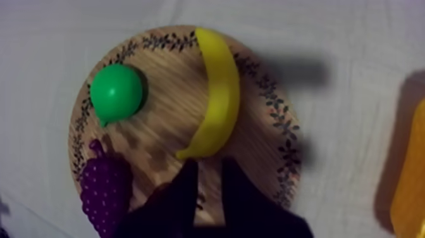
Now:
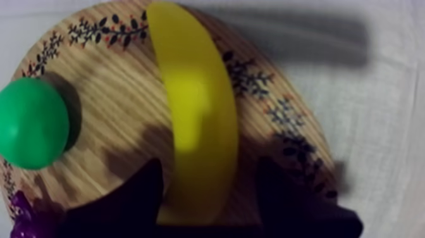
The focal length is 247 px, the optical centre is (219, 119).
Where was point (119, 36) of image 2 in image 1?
[176, 45]
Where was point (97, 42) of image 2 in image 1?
[162, 47]
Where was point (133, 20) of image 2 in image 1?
[184, 36]
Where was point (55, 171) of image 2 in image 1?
[122, 128]
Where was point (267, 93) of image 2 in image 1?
[256, 74]
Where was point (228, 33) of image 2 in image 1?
[237, 44]
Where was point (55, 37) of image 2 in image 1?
[132, 44]
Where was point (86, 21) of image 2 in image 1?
[155, 36]
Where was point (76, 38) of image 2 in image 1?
[147, 45]
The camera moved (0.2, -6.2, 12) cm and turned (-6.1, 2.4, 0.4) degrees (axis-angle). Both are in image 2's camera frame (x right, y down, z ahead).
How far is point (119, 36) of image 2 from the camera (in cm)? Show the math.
In image 1: (176, 45)
Lens distortion: too large to triangulate
Estimated depth ≈ 14.4 cm
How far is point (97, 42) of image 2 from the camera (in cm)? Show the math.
In image 1: (162, 47)
Lens distortion: too large to triangulate
Estimated depth ≈ 14.7 cm
